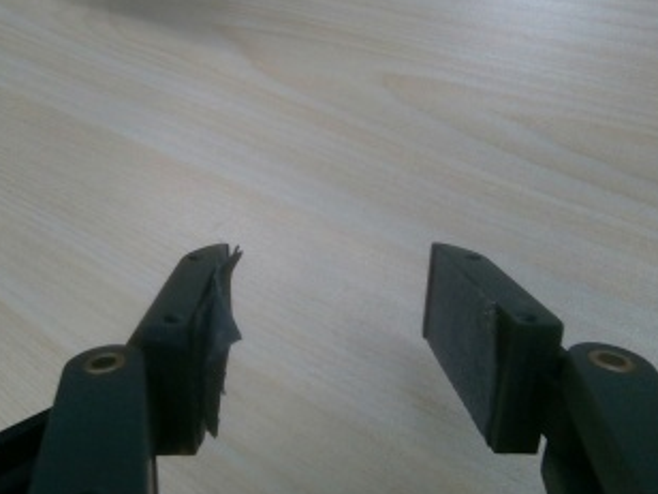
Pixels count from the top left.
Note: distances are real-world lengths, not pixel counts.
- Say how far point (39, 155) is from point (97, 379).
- approx. 0.167 m
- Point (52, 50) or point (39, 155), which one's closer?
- point (39, 155)
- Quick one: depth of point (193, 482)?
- approx. 0.127 m
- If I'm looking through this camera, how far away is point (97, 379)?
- approx. 0.061 m
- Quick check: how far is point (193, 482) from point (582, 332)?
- approx. 0.116 m
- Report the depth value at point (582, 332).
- approx. 0.134 m
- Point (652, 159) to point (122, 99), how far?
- approx. 0.198 m
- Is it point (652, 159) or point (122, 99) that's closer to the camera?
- point (652, 159)
